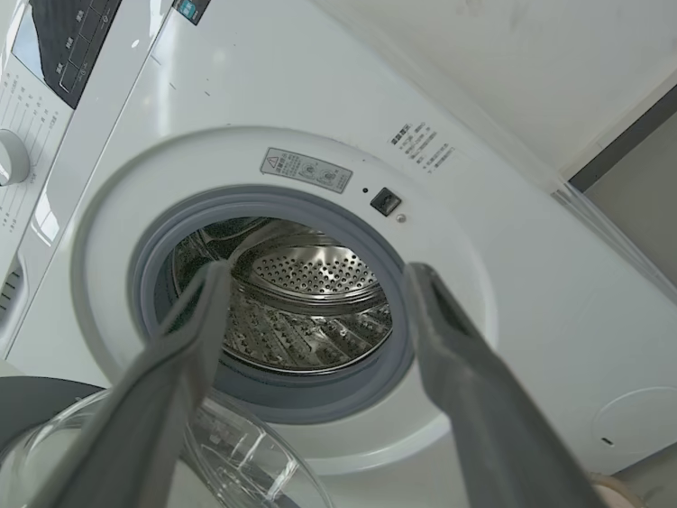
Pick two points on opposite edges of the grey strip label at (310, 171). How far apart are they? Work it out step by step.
True size ≈ 8.1 cm
Opposite edges: (264, 159), (347, 181)
Size in pixels = √((347 − 264)² + (181 − 159)²) = 86 px
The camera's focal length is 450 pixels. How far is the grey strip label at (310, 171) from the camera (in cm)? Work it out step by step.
Depth = focal length × true size ÷ size in pixels = 450 × 8.1 ÷ 86 = 42.4 cm
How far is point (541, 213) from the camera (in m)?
0.39
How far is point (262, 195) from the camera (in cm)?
43.9
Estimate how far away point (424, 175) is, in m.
0.39
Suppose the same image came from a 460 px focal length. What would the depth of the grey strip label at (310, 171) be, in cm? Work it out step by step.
Depth = focal length × true size ÷ size in pixels = 460 × 8.1 ÷ 86 = 43.3 cm
